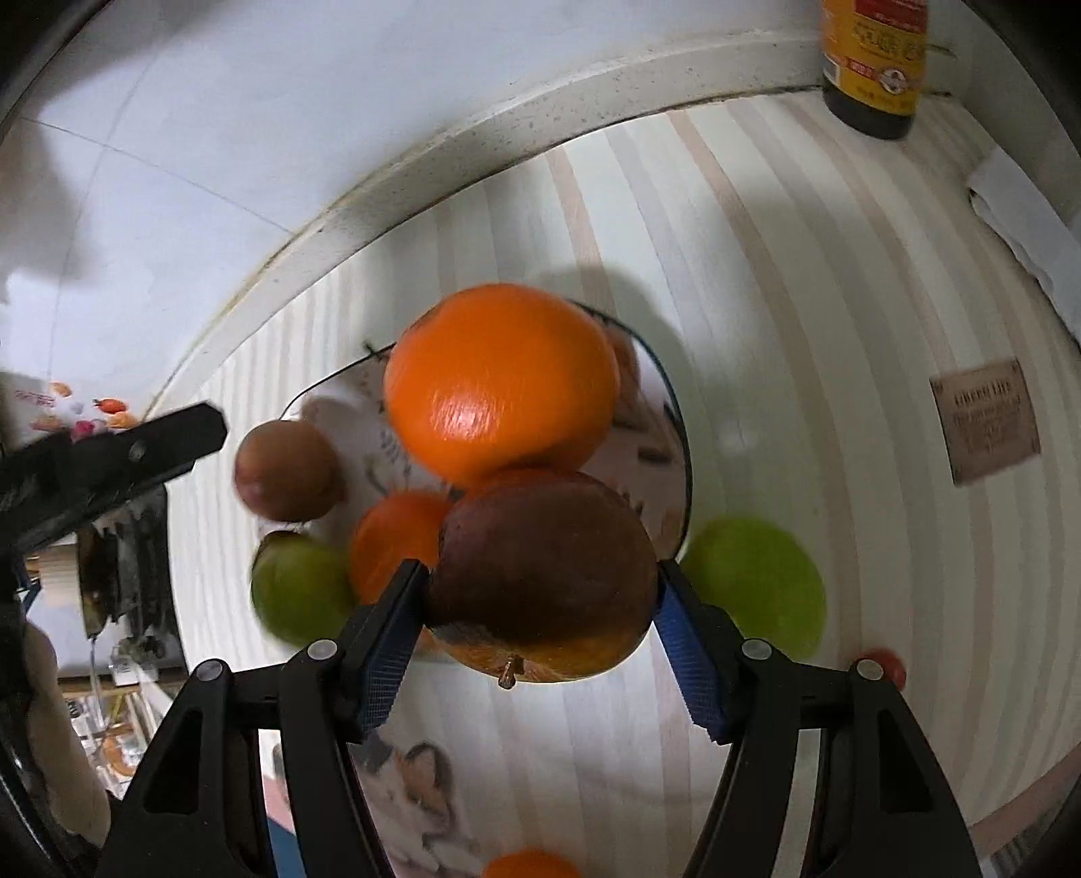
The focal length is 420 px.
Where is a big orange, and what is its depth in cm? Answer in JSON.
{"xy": [500, 381], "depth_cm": 12.0}
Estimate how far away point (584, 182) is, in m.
0.200
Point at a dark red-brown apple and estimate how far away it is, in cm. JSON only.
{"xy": [547, 548], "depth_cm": 8.8}
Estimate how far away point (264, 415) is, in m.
0.305
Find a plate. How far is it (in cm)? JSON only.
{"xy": [679, 432], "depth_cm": 14.0}
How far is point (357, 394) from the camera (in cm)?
22.6
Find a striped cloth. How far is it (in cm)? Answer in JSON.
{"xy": [811, 304], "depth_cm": 14.8}
